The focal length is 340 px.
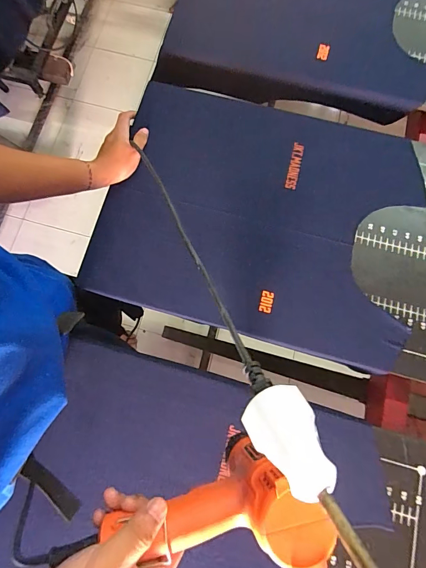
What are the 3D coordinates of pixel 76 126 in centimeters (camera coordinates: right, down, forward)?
(-67.5, -78.5, 157.8)

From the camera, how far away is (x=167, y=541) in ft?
0.972

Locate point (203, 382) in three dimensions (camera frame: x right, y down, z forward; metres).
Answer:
(-0.016, 0.142, 0.537)

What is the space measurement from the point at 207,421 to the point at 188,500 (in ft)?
0.656

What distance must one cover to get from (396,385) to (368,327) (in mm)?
109

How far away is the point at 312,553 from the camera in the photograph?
0.283 meters

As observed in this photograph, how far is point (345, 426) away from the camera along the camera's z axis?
0.549 m

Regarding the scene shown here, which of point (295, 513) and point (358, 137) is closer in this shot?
point (295, 513)

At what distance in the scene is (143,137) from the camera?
575 millimetres

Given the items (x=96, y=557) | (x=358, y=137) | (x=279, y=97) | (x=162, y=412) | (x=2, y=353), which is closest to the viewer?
(x=96, y=557)

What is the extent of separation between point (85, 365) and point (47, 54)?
1.618 metres

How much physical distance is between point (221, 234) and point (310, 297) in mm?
173

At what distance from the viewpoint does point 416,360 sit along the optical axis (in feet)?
1.816

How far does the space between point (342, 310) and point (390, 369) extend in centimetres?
10.5

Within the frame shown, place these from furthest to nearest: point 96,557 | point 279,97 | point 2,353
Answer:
point 279,97, point 2,353, point 96,557

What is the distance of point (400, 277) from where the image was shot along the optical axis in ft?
1.861

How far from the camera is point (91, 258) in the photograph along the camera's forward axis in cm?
57.3

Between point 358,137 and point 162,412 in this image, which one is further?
point 358,137

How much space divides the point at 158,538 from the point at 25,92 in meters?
1.920

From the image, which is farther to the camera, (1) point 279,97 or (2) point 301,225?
(1) point 279,97

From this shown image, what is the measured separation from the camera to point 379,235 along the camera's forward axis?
57.8 cm

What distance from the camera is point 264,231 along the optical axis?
0.566 metres

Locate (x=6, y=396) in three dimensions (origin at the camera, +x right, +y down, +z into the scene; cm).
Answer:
(-19.2, 10.2, 32.2)
